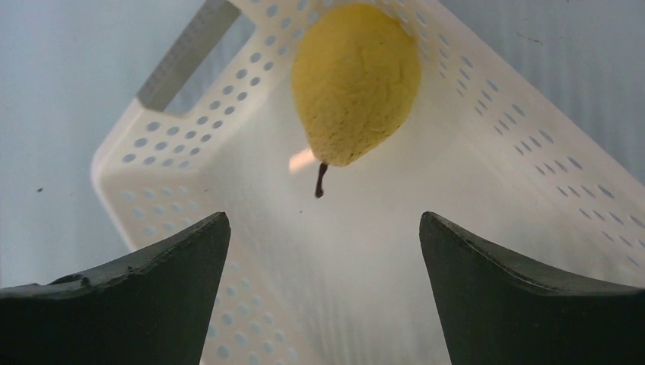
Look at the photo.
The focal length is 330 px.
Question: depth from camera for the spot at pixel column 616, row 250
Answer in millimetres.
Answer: 175 mm

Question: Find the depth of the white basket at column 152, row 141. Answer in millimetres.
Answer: 216 mm

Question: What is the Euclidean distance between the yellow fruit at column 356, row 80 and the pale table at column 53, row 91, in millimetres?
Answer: 378 mm

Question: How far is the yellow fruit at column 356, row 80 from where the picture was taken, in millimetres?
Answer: 163 mm

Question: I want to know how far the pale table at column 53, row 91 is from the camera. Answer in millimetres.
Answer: 360 mm

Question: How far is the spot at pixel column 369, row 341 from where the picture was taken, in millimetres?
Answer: 225 mm

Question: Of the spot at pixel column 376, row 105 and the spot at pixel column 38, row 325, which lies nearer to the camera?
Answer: the spot at pixel column 38, row 325

